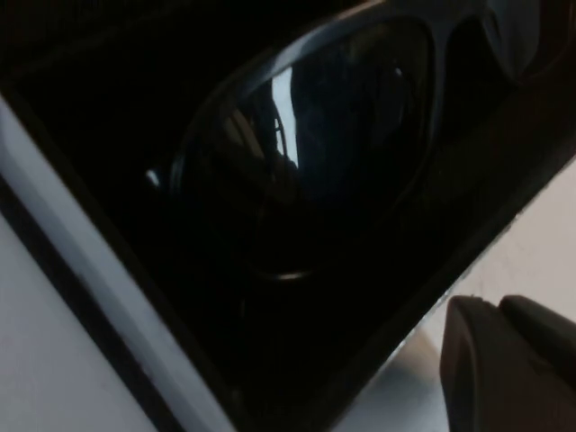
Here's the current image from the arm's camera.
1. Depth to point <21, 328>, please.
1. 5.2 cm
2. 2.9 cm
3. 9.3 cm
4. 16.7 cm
3.
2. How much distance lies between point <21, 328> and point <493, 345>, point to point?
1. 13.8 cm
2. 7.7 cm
2.
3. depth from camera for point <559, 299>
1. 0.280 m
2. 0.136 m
2.
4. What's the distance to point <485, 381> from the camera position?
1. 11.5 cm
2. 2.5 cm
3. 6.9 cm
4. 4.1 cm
3.
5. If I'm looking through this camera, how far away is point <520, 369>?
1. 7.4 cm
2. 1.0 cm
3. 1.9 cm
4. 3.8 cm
1.
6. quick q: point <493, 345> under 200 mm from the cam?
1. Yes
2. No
1.
